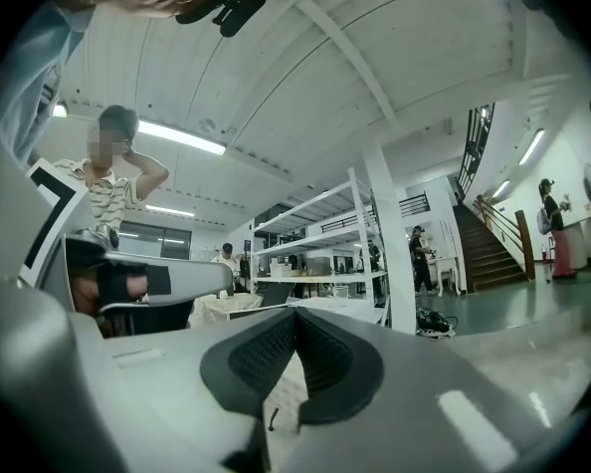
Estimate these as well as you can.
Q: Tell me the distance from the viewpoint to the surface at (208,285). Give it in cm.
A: 10.3 centimeters
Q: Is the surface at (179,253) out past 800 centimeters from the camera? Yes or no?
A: no
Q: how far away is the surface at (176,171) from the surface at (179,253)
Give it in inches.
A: 127.2 inches
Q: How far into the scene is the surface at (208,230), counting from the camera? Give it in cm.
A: 495.2 centimeters
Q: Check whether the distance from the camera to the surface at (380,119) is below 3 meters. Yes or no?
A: yes
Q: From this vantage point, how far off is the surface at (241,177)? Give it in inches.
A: 104.9 inches
